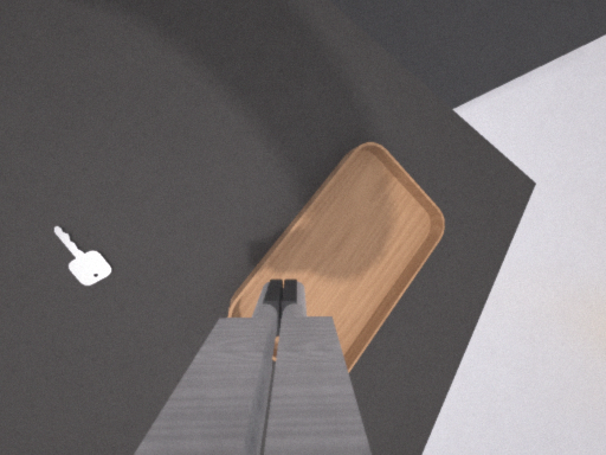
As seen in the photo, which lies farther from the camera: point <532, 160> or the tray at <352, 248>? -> point <532, 160>
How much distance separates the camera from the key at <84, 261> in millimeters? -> Approximately 181 mm.
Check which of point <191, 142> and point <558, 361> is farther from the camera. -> Farther: point <558, 361>
